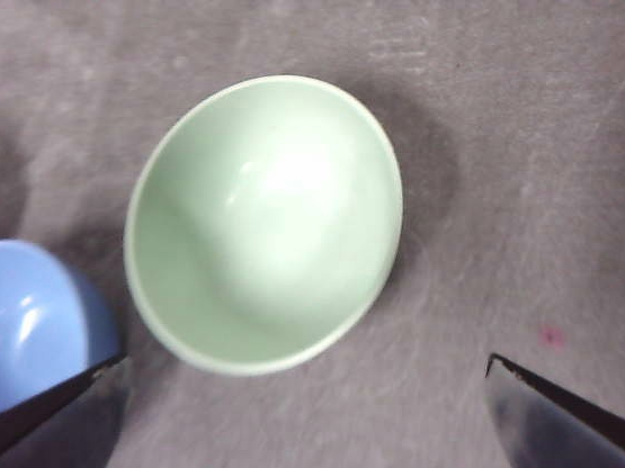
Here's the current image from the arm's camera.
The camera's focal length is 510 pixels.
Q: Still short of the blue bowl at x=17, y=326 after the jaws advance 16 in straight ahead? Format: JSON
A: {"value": false}
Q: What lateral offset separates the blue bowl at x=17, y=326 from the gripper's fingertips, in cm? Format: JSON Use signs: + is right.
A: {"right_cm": -19}
